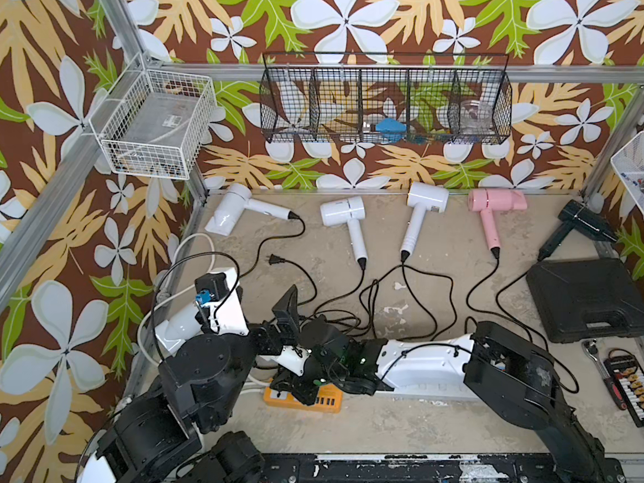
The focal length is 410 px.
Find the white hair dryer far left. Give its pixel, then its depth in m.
(236, 199), 1.146 m
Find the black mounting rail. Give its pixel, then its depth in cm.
(278, 478), 75.6 cm
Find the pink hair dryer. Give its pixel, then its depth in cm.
(485, 201), 113.5 cm
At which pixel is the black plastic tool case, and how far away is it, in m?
(575, 300), 0.935 m
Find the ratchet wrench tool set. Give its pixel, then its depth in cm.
(633, 392), 84.9 cm
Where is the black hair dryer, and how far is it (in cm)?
(579, 216), 110.9 cm
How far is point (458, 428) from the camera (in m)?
0.820
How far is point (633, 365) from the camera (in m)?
0.887
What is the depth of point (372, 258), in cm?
107.1
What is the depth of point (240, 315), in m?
0.533
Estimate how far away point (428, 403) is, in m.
0.849
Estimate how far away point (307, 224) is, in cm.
116.0
